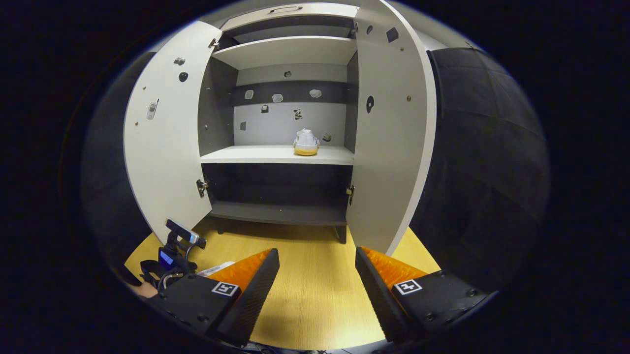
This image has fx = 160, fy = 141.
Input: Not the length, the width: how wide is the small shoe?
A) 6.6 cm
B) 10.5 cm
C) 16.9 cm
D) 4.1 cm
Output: A) 6.6 cm
